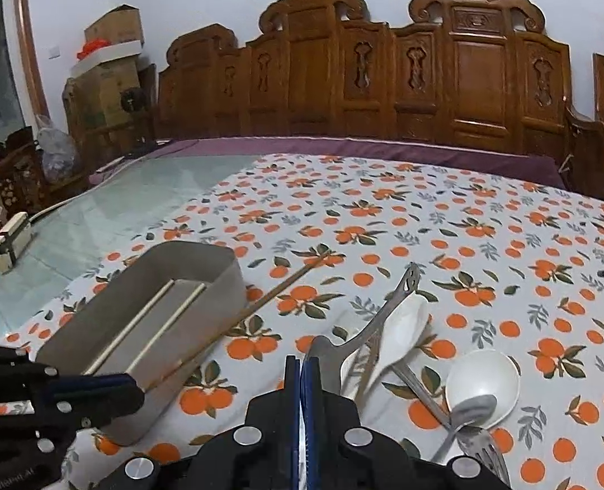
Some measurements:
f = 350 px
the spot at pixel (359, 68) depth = 49.1 in
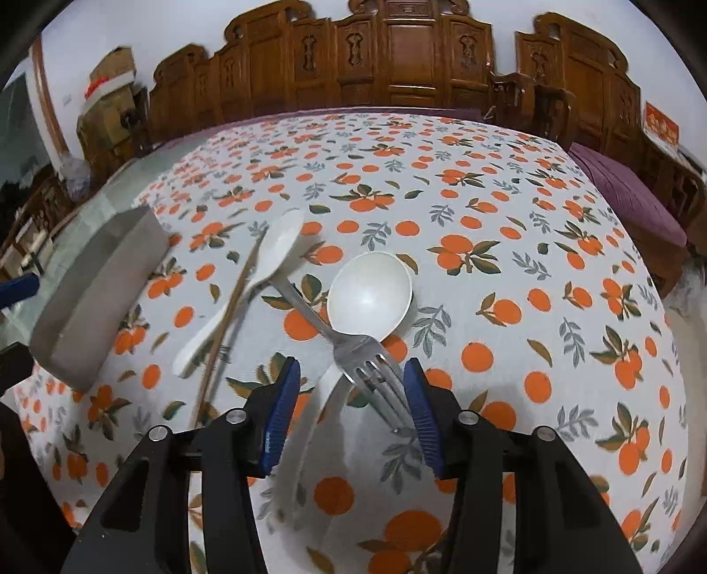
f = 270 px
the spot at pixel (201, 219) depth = 11.1 in
